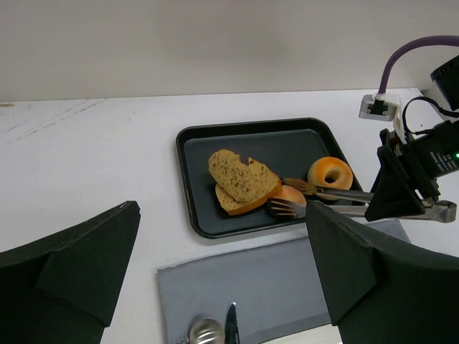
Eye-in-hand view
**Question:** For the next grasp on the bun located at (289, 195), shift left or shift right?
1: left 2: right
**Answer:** 2

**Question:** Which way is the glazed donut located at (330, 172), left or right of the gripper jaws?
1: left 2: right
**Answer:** 2

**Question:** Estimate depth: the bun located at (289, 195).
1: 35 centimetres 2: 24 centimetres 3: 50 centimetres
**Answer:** 3

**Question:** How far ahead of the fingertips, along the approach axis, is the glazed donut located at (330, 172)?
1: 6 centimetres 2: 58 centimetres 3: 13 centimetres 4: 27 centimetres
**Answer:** 4

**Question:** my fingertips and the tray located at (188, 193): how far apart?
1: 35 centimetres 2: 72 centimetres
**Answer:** 1

